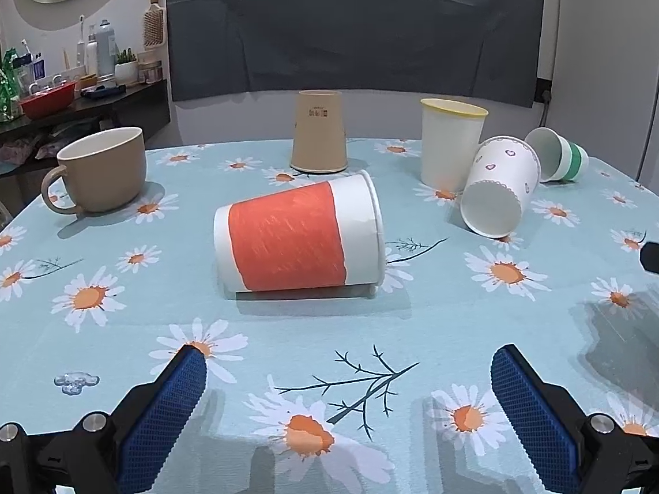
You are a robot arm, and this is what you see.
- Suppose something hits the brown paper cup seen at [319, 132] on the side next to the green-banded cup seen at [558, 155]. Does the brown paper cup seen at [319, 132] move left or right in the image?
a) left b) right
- a) left
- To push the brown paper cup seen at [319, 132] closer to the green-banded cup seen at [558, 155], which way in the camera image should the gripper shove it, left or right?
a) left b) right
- b) right
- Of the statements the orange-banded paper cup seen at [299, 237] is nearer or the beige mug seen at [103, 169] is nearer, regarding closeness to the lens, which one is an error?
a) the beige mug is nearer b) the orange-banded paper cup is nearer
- a) the beige mug is nearer
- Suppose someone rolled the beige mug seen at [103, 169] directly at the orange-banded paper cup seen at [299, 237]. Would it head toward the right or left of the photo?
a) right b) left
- a) right
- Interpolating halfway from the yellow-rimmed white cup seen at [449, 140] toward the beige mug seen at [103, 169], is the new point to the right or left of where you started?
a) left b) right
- a) left
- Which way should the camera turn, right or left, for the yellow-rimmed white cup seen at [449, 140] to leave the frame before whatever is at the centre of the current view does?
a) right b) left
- b) left
